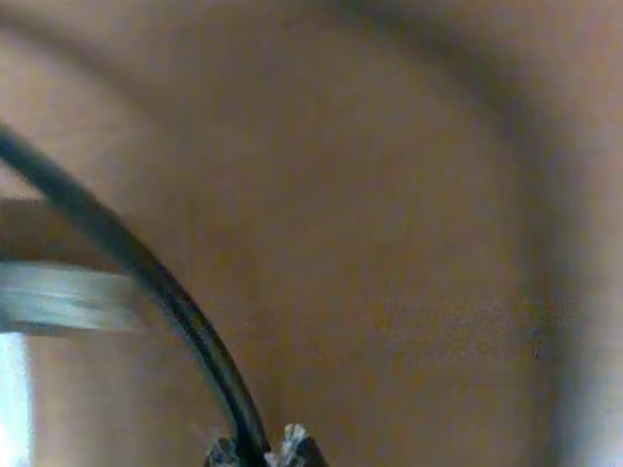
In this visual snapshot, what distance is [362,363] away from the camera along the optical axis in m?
0.10

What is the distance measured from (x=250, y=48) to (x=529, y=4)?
4.2 cm

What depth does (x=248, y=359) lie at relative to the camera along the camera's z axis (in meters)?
0.11

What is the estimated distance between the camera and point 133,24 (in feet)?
0.35

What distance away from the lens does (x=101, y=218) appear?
0.11 metres

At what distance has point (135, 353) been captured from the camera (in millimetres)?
111

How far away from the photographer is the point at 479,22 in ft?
0.33

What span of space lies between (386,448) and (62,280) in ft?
0.21

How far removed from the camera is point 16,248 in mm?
113

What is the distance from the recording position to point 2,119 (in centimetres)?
11.1

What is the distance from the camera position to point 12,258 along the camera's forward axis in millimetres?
113

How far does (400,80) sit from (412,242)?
0.03 metres

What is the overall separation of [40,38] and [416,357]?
0.08 metres

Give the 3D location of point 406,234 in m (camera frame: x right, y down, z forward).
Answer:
(0.015, 0.000, 0.102)

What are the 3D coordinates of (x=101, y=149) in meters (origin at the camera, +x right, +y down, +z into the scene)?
(-0.036, -0.014, 0.108)

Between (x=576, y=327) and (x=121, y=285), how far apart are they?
0.07 metres

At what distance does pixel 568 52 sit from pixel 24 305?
100 mm

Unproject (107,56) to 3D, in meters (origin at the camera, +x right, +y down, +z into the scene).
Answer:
(-0.035, -0.030, 0.108)
